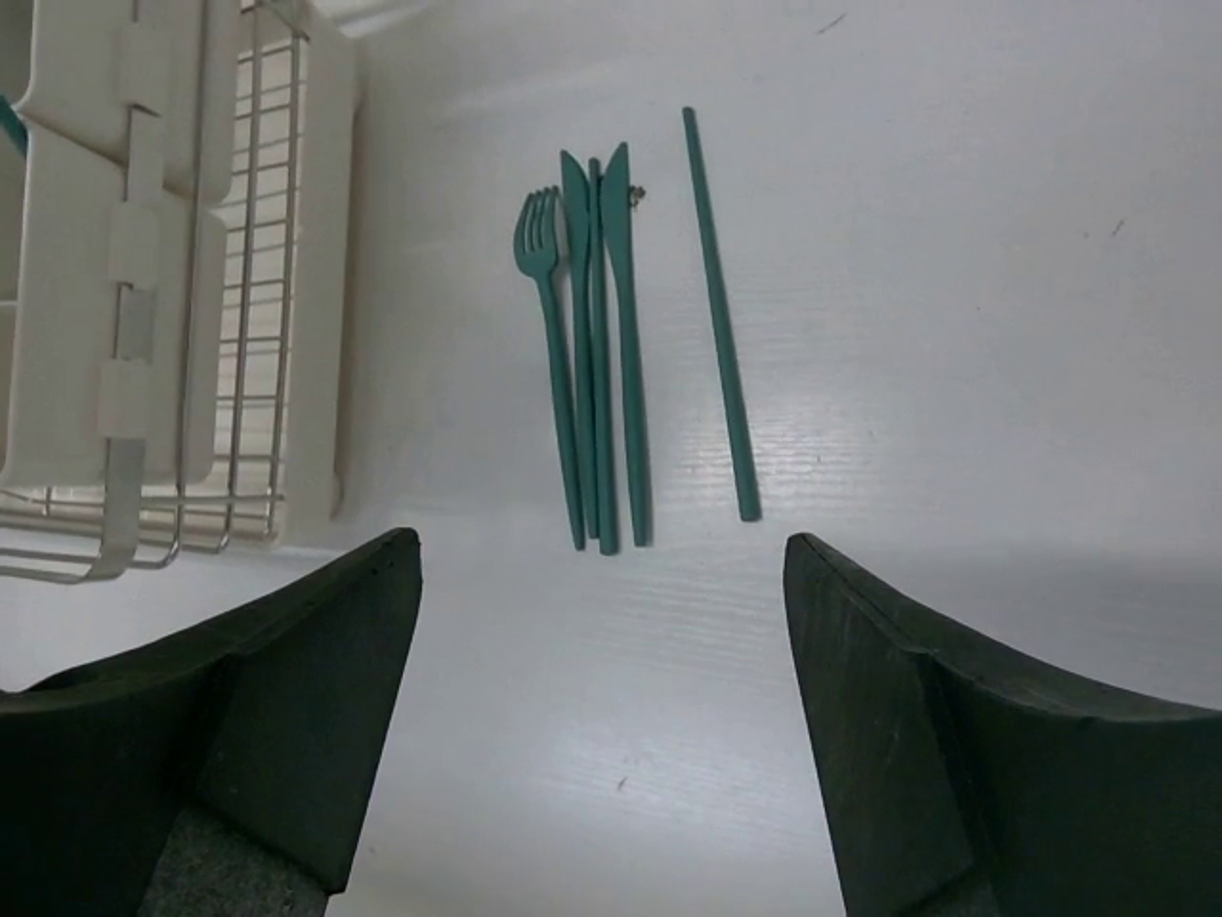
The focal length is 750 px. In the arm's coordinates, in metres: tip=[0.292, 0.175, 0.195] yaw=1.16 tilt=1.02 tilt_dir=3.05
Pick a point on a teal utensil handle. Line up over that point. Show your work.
Teal utensil handle: pixel (718, 304)
Going straight down, the gripper lands at: (812, 531)
Gap right in the image ≈ -0.038 m
Gap up in the image ≈ 0.098 m
Image right, in the arm's axes = (cos(yaw), sin(yaw)) = (cos(1.16), sin(1.16)) = (0.399, 0.917)
Image up, in the arm's axes = (-sin(yaw), cos(yaw)) = (-0.917, 0.399)
Move = gap right × image right + gap up × image up = -0.038 × (0.399, 0.917) + 0.098 × (-0.917, 0.399) = (-0.105, 0.004) m
Target = tip + move = (0.292, 0.175) + (-0.105, 0.004) = (0.187, 0.179) m
Distance to move = √((-0.105)² + 0.004²) = 0.105 m
Lined up already (within 0.02 m)? 0.105 ≥ 0.02, so no
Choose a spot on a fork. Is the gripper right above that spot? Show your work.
Fork: pixel (537, 253)
Going straight down, the gripper lands at: (812, 531)
Gap right in the image ≈ -0.125 m
Gap up in the image ≈ 0.130 m
Image right, in the arm's axes = (cos(yaw), sin(yaw)) = (cos(1.16), sin(1.16)) = (0.399, 0.917)
Image up, in the arm's axes = (-sin(yaw), cos(yaw)) = (-0.917, 0.399)
Move = gap right × image right + gap up × image up = -0.125 × (0.399, 0.917) + 0.130 × (-0.917, 0.399) = (-0.169, -0.063) m
Target = tip + move = (0.292, 0.175) + (-0.169, -0.063) = (0.123, 0.112) m
Distance to move = √((-0.169)² + (-0.063)²) = 0.180 m
Lined up (within 0.02 m)? 0.180 ≥ 0.02, so no
